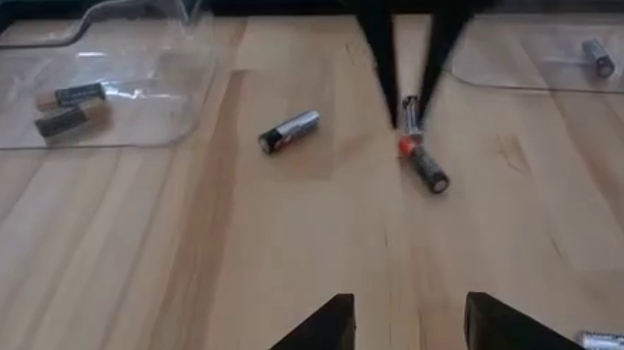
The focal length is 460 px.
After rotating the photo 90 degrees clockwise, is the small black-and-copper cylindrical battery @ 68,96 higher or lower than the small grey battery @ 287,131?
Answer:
higher
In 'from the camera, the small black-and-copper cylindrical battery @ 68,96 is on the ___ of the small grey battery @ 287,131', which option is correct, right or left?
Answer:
left
